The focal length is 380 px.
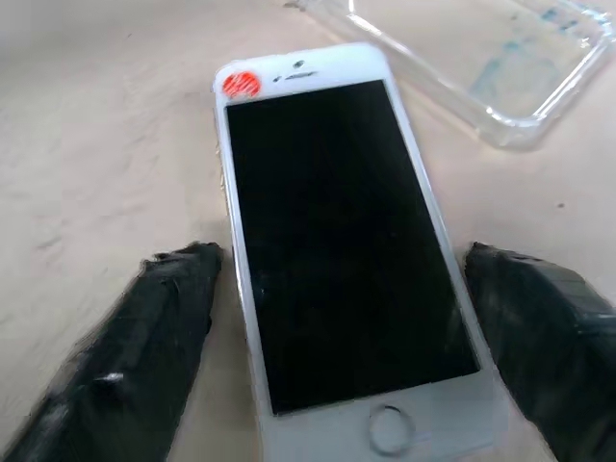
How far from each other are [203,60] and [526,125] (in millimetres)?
99

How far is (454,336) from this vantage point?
8.9cm

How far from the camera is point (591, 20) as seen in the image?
0.381 ft

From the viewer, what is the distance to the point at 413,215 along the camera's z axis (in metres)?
0.101

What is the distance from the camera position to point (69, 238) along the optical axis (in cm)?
10.0

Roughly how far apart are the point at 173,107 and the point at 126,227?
40 mm

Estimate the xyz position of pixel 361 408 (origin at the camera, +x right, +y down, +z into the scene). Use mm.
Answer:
(13, 40, 84)

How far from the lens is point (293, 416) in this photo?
83mm

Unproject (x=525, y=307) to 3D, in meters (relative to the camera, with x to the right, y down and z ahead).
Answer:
(0.042, 0.015, 0.071)

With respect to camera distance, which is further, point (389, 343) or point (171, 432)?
point (389, 343)

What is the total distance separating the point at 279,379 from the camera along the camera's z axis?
0.279 feet

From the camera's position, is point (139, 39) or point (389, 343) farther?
point (139, 39)

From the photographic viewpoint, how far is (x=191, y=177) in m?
0.105

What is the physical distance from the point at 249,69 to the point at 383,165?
0.049m

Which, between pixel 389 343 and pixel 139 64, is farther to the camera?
pixel 139 64

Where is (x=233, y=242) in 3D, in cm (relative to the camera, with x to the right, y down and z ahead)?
(-1.8, 0.3, 9.9)

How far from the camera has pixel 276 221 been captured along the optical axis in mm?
101

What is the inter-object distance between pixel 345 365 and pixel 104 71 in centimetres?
11.4

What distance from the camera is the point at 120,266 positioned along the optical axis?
0.096m

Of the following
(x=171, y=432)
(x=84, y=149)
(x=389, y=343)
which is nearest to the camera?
(x=171, y=432)

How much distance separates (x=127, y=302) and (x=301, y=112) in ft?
0.236

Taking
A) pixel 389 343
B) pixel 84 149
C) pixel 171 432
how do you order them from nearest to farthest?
1. pixel 171 432
2. pixel 389 343
3. pixel 84 149
